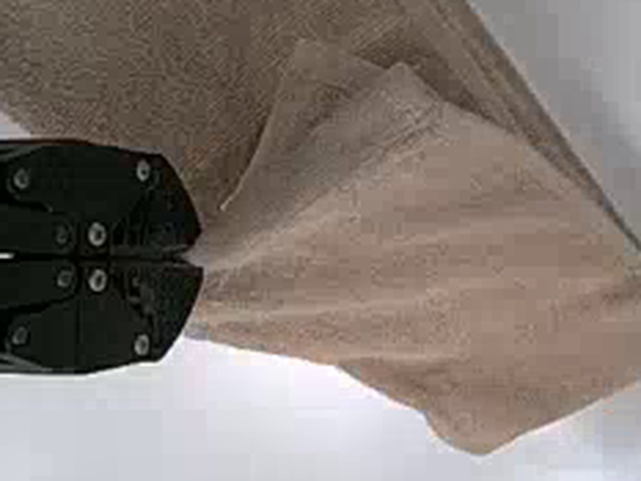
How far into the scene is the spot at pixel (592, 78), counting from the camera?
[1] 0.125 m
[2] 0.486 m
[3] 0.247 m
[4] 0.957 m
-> 3
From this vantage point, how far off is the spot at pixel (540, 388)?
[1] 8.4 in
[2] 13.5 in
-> 2
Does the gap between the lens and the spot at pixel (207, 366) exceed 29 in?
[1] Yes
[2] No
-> 2
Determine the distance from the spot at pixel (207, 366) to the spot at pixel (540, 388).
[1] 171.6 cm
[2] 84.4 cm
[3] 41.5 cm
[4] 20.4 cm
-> 4
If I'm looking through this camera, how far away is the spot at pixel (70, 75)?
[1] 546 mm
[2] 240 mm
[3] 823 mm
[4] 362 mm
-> 2
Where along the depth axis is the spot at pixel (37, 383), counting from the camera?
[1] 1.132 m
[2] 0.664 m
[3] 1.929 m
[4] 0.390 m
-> 4
